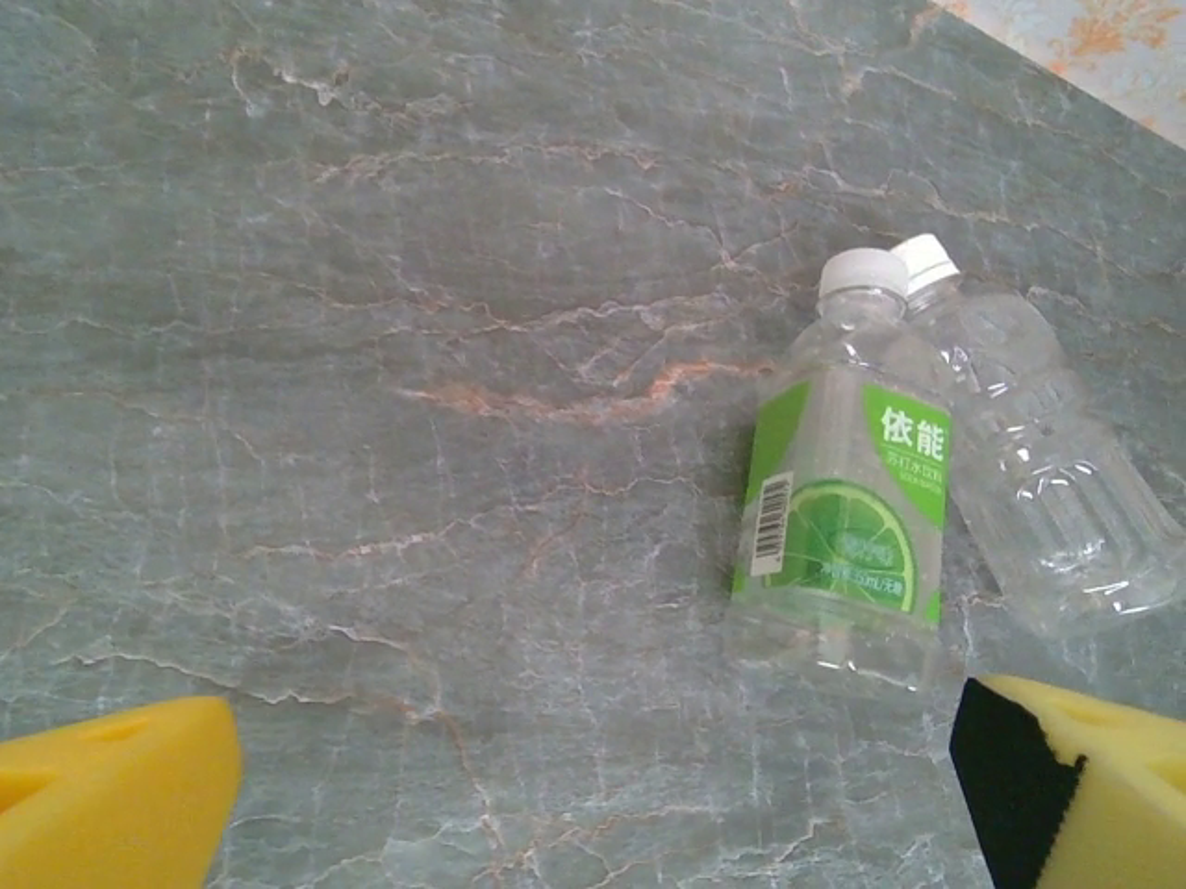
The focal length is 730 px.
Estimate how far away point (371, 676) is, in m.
0.220
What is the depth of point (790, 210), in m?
0.321
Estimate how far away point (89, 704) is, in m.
0.195
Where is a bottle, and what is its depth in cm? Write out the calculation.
Pixel: (1081, 545)
Edges: (925, 236), (1119, 615)
Apparent size = sqrt((1119 - 925)^2 + (615 - 236)^2) = 426 px
Real size ≈ 15.6 cm
Depth = focal length * real size / apparent size = 730 * 15.6 / 426 = 26.7 cm
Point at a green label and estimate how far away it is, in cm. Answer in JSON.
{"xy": [908, 430], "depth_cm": 23.9}
